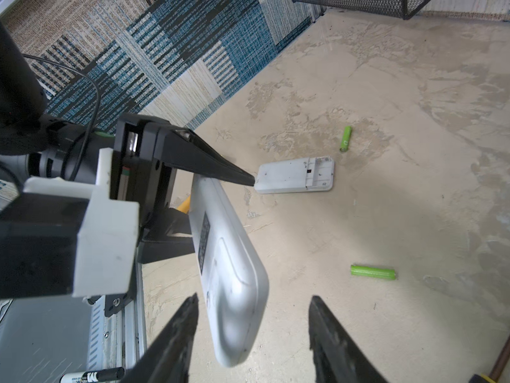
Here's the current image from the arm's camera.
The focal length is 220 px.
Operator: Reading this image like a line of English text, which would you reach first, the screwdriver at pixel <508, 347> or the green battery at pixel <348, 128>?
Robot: The green battery.
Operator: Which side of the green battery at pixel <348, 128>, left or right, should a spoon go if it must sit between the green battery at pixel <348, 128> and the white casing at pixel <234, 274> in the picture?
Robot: Left.
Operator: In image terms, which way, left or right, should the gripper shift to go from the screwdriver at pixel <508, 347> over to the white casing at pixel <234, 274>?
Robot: Left.
